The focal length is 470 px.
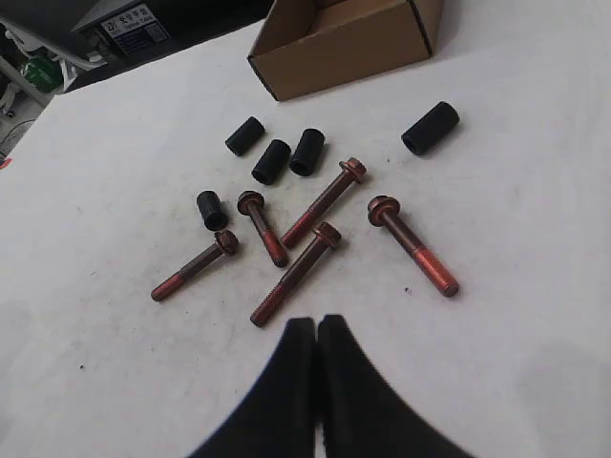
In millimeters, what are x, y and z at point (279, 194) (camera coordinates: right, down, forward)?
(-20, -11, 338)

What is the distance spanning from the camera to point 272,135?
39.4cm

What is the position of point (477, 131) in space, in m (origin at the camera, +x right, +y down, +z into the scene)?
(0.101, -0.046, 0.279)

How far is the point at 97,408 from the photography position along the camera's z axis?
29.3 cm

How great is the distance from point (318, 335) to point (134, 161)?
443 millimetres

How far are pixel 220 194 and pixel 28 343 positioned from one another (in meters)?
0.194

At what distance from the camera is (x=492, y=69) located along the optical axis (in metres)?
0.308

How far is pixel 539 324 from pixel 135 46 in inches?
32.26

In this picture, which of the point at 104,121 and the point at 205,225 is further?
the point at 104,121

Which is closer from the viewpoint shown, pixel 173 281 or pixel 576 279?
pixel 576 279

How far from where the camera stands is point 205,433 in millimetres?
243

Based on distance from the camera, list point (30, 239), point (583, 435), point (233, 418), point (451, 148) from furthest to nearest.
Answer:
point (30, 239) → point (451, 148) → point (583, 435) → point (233, 418)

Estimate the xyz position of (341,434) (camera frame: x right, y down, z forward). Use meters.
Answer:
(0.005, 0.034, 0.070)

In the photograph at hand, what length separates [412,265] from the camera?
244 mm

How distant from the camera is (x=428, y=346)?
21.2 cm

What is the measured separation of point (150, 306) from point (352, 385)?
275 mm

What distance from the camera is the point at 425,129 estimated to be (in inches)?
11.39

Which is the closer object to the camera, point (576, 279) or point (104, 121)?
point (576, 279)

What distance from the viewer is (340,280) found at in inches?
10.23

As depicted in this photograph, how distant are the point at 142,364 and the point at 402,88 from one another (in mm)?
259

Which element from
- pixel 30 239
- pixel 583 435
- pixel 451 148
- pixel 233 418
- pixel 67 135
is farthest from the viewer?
pixel 67 135

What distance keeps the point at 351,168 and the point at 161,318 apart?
0.161 meters

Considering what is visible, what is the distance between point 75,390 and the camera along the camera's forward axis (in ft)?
1.030
